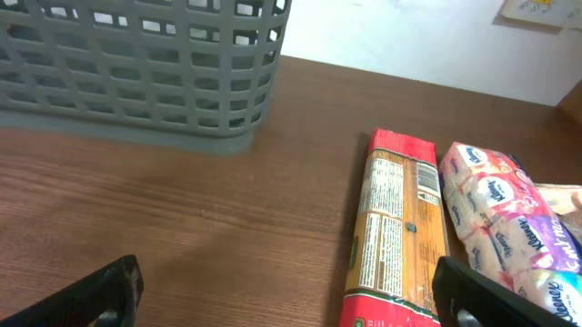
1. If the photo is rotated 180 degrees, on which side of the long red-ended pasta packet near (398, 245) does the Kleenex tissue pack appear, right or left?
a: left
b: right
a: left
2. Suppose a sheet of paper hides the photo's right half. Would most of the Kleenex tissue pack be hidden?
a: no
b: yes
b: yes
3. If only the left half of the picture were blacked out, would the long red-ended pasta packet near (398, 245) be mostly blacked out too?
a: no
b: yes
a: no
